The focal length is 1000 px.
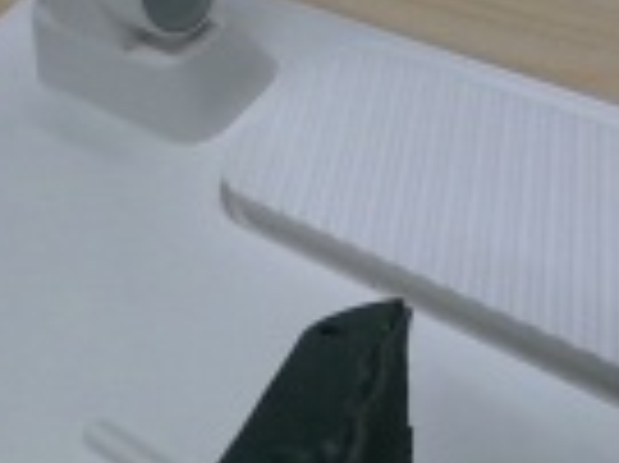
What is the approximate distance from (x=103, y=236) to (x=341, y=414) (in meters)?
0.10

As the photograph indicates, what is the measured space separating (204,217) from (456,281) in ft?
0.15

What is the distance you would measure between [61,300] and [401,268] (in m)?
0.05

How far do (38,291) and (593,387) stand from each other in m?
0.08

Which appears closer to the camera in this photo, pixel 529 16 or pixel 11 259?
pixel 11 259

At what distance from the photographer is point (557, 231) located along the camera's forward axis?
0.13m

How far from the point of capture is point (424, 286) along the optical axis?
0.14 m

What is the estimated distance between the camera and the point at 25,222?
0.17 m

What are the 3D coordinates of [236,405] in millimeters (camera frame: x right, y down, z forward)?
(-8, 21, 124)

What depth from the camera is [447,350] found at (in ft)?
0.43

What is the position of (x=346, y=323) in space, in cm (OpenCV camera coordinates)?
(0.4, 0.9, 9.4)

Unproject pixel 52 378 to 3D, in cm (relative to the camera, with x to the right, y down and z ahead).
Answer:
(-3.3, 2.0, 14.1)

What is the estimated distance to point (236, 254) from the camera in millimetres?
156

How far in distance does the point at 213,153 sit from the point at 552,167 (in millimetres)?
59

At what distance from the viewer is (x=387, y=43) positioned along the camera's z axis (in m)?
0.17

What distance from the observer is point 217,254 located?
0.16 m

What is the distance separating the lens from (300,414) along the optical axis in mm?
78

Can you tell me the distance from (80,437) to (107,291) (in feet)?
0.09

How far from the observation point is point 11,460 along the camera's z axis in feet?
0.43
